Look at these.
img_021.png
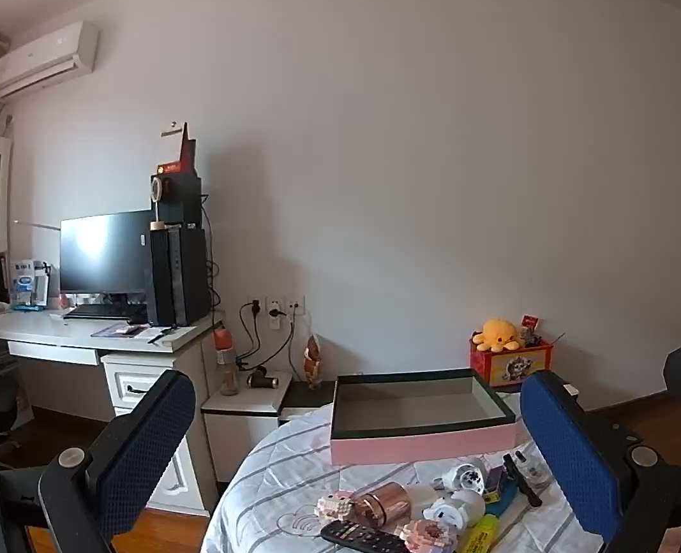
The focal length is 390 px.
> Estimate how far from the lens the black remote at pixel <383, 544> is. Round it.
It's about 0.3 metres away.
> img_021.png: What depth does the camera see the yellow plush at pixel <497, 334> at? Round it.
It's about 1.5 metres away.
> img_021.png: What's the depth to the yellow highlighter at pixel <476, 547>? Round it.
It's about 0.3 metres away.
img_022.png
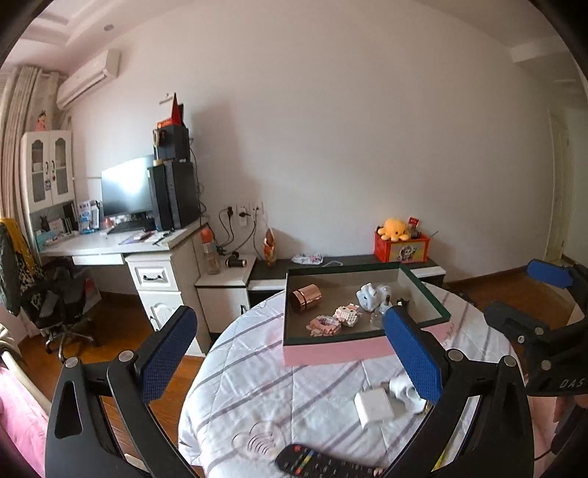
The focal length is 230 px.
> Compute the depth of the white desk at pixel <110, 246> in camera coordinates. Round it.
The depth is 0.9 metres.
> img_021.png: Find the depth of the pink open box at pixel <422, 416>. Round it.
Looks like 0.7 metres.
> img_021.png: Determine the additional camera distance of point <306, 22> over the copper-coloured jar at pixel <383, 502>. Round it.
1.2 metres.
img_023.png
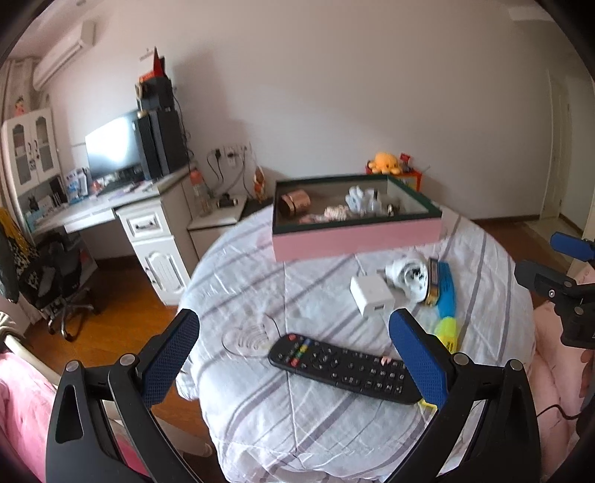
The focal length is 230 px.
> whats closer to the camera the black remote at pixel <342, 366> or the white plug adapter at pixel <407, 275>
The black remote, I think.
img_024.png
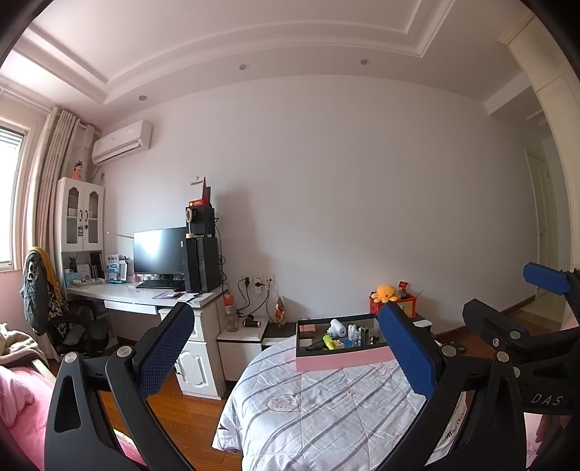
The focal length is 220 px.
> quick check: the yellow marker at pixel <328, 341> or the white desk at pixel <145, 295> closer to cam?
The nearer one is the yellow marker.
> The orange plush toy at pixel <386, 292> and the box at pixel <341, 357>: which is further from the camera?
the orange plush toy
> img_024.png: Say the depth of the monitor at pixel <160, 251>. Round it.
Somewhere near 1.6 metres.
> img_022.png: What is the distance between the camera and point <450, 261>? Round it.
It's 1.5 metres away.
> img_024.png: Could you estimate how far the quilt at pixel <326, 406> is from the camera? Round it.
Estimated at 0.3 metres.
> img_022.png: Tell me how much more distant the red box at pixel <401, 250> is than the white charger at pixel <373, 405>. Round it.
The red box at pixel <401, 250> is farther by 1.0 metres.
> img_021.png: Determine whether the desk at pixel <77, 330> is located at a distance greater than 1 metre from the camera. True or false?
True
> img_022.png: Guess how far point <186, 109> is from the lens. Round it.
Its depth is about 1.2 metres.
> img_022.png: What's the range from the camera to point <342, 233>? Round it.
Close to 1.4 metres.
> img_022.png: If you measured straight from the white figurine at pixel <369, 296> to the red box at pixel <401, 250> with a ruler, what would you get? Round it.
Roughly 1.0 metres.
